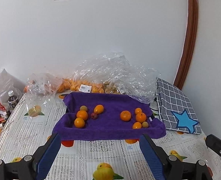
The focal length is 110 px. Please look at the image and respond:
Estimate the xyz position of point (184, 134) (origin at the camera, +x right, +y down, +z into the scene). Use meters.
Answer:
(0.328, 0.176, 0.392)

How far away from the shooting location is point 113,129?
12.82 inches

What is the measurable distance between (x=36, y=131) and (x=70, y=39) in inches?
17.99

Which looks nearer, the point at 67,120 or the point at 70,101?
the point at 67,120

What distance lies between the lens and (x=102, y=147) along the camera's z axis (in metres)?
0.302

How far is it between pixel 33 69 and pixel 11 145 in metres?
0.459

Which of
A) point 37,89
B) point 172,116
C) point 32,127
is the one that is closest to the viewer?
point 32,127

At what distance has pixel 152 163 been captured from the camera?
75 mm

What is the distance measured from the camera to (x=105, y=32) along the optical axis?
543 mm

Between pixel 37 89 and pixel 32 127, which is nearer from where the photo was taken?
pixel 32 127

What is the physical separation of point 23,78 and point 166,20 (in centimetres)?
94.7

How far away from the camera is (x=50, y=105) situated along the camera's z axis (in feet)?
1.390

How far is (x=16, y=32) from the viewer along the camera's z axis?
413 mm

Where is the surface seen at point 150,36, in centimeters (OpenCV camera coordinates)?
(23.6, -31.9, 58.8)

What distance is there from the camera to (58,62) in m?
0.562

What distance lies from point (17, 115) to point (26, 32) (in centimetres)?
44.2

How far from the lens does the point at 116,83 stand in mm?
559

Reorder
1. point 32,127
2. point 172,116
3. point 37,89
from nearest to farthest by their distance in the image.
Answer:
point 32,127 < point 37,89 < point 172,116

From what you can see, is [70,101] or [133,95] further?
[133,95]

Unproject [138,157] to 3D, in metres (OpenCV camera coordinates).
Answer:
(0.088, 0.193, 0.286)

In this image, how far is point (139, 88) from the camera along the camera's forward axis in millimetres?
543

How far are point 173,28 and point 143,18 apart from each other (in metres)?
0.227

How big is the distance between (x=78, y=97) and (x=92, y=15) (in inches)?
16.49
